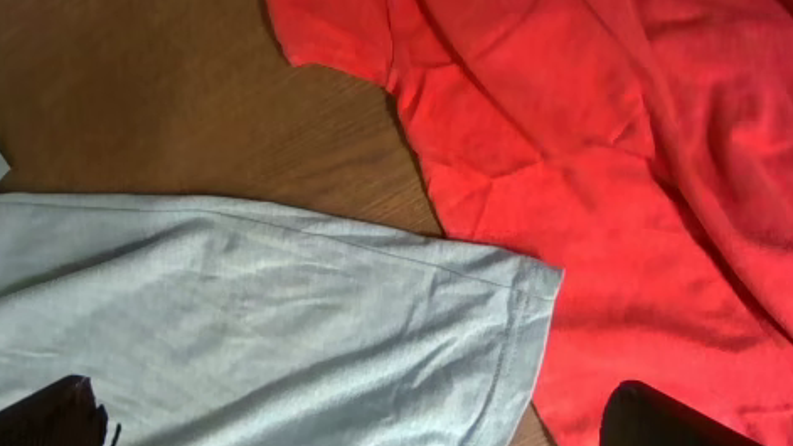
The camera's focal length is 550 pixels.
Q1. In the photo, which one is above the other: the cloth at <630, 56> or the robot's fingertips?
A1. The cloth at <630, 56>

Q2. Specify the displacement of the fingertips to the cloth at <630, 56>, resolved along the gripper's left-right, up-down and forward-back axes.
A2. Right by 14.5 cm, then up by 2.5 cm, then forward by 22.1 cm

